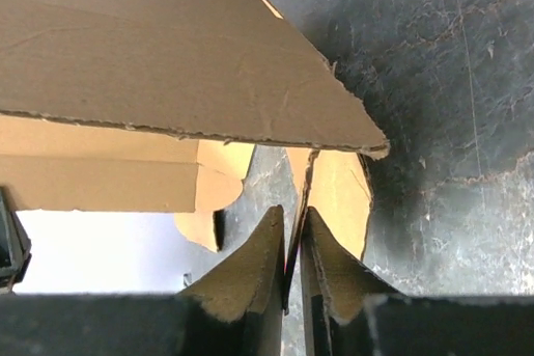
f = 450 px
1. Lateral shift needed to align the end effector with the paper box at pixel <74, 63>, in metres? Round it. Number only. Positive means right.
-0.06
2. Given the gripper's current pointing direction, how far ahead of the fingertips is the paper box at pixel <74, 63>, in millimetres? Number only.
26
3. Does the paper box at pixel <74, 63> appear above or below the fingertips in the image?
above
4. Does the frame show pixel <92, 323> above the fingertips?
no
